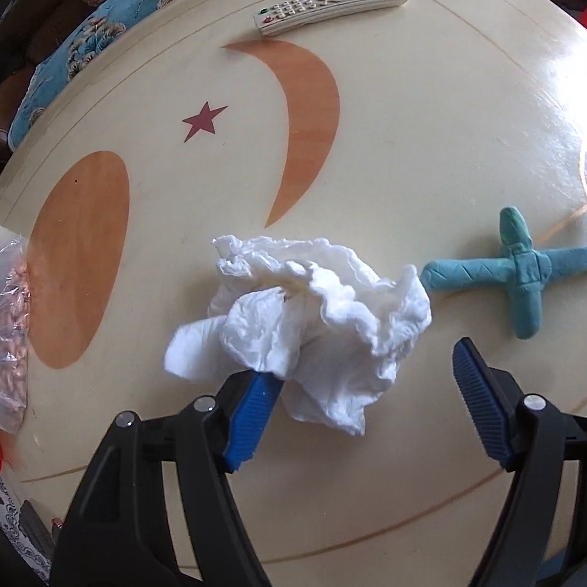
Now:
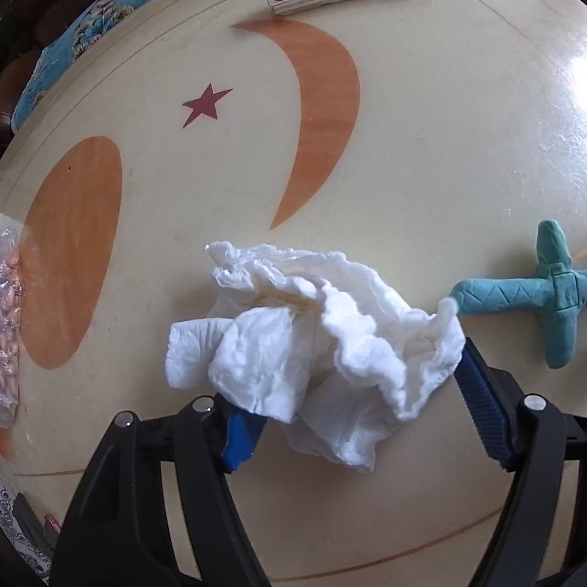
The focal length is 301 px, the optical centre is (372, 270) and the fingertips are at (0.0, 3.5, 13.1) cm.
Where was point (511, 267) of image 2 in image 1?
[478, 251]
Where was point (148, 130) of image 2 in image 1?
[151, 144]
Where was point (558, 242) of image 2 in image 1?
[518, 225]
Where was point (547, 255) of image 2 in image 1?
[508, 237]
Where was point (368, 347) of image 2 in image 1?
[348, 306]
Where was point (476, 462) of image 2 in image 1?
[462, 429]
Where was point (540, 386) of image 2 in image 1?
[514, 360]
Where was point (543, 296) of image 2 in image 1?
[506, 272]
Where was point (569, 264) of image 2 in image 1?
[530, 244]
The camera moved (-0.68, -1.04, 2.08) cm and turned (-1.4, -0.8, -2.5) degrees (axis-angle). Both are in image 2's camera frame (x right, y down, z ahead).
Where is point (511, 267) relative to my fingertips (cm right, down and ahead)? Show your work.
Same point in image 1: (478, 251)
Lens distortion: too large to triangulate
Depth by eye ≈ 13.0 cm
Right of the camera ≈ 6.5 cm
Down from the camera ≈ -0.1 cm
From the fingertips = (right, down, depth) - fingertips = (6.5, -0.1, 13.0) - (0.0, 3.5, 13.1) = (6.5, -3.6, -0.1) cm
Between the fingers? no
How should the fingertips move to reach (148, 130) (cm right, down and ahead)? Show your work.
Same point in image 1: (151, 144)
Lens distortion: too large to triangulate
Depth by eye ≈ 14.9 cm
Right of the camera ≈ -15.7 cm
Down from the camera ≈ -9.8 cm
From the fingertips = (right, down, depth) - fingertips = (-15.7, -9.8, 14.9) - (0.0, 3.5, 13.1) = (-15.7, -13.3, 1.8) cm
Between the fingers? no
